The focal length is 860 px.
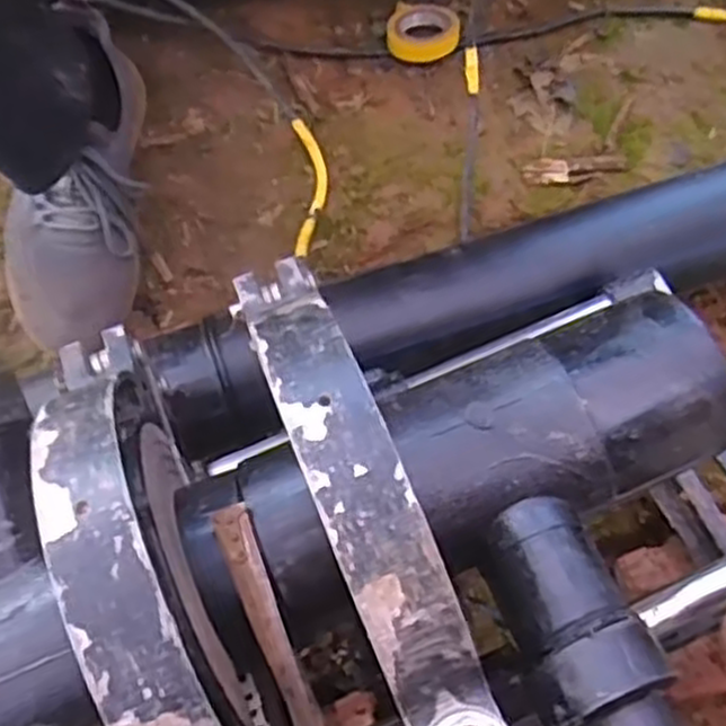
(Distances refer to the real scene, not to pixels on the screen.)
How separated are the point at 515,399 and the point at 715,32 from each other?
600 mm

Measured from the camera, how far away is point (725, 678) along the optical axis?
584 mm

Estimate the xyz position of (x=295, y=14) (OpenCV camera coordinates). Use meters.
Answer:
(-0.064, -0.335, 0.820)

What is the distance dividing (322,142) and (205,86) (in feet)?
0.41

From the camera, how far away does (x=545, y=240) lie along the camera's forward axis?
0.60m

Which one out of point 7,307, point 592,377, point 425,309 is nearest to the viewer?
point 592,377

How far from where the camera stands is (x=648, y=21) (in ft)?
2.66

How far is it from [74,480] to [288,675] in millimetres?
120

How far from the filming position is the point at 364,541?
31.3 centimetres

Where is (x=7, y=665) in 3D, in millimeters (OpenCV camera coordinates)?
(-149, 127, 366)

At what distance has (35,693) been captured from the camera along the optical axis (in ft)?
1.20

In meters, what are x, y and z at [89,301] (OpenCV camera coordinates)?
(-0.213, -0.048, 0.673)

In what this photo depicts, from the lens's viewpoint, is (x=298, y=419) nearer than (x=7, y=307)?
Yes

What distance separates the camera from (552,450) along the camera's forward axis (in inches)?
15.00

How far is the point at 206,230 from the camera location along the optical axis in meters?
0.75

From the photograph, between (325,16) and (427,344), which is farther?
(325,16)

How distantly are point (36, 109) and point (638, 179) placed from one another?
49.7cm

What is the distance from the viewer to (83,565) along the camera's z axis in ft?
1.03

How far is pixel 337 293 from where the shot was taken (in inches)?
23.62

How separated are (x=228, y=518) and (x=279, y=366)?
0.07 meters

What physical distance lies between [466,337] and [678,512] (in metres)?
0.20

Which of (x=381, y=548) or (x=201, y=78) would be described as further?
(x=201, y=78)

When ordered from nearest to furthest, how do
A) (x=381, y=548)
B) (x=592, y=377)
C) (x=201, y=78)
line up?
(x=381, y=548), (x=592, y=377), (x=201, y=78)
